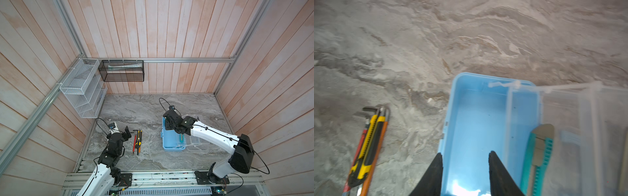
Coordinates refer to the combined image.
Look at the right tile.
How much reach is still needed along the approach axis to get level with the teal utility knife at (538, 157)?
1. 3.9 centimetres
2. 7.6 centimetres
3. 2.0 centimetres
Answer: 1
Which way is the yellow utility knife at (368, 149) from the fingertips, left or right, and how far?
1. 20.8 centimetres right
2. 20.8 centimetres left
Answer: 2
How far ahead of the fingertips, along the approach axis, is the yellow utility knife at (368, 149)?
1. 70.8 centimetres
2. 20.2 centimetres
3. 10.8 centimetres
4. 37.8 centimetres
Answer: 3
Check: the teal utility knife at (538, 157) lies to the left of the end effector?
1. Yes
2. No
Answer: 2
